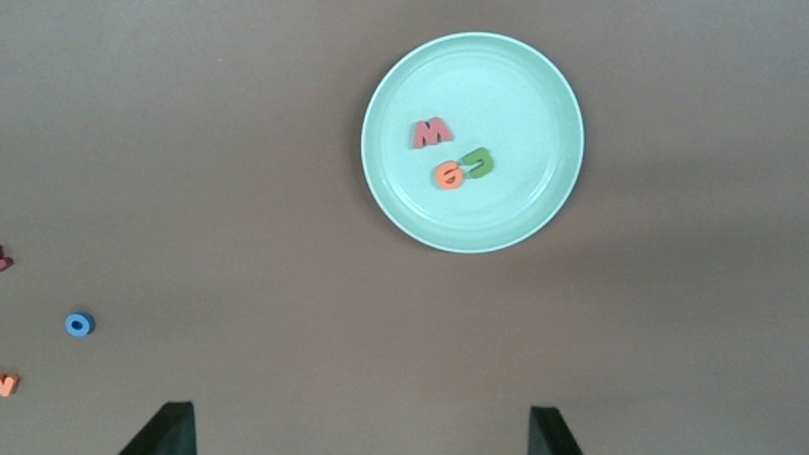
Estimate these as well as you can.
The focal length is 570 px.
Query: In the direction the gripper is pointing, how far off is the blue plate at column 486, row 88, in centimeters?
Result: 36.5 cm
Query: What planar move lines the claw up with the blue plate at column 486, row 88, no forward motion, in centimeters?
Result: right by 8.8 cm; up by 13.0 cm
